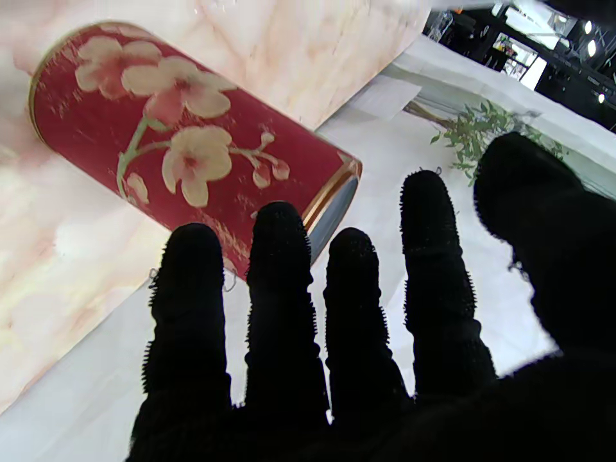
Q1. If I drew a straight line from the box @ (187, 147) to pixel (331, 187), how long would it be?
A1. About 76 millimetres.

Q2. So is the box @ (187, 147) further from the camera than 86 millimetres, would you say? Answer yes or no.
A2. yes

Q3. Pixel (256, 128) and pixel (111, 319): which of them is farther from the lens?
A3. It's pixel (111, 319).

